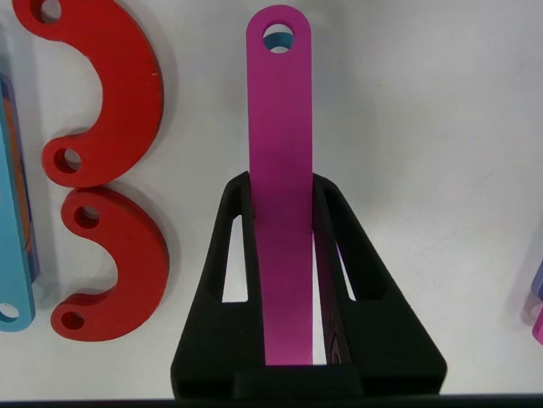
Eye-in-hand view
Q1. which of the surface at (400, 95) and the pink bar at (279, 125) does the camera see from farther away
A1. surface at (400, 95)

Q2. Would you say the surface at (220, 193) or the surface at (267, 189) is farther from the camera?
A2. surface at (220, 193)

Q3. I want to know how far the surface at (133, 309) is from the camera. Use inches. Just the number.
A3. 6

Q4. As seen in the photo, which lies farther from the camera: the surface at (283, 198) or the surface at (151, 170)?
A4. surface at (151, 170)

